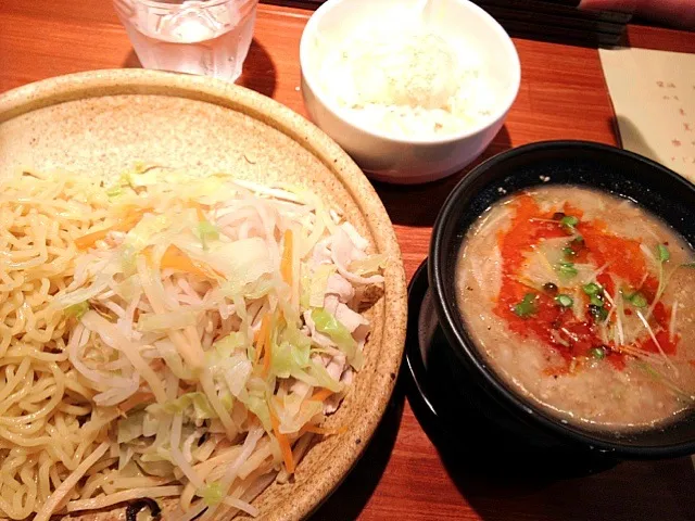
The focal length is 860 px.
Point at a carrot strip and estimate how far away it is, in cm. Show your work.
Location: (104, 232)
Endpoints: (76, 245), (143, 213)
Size in the image = √((143 − 76)² + (245 − 213)²) = 74 px
Real size ≈ 3.4 cm
Distance = focal length × real size ÷ size in the image = 860 × 3.4 ÷ 74 = 39.5 cm
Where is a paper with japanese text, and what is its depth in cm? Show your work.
Location: (654, 103)
Endpoints: (631, 49), (693, 181)
Size in the image = √((693 − 631)² + (181 − 49)²) = 146 px
Real size ≈ 8.8 cm
Distance = focal length × real size ÷ size in the image = 860 × 8.8 ÷ 146 = 51.8 cm
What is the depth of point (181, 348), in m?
0.348
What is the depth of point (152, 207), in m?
0.392
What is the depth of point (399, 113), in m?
0.438
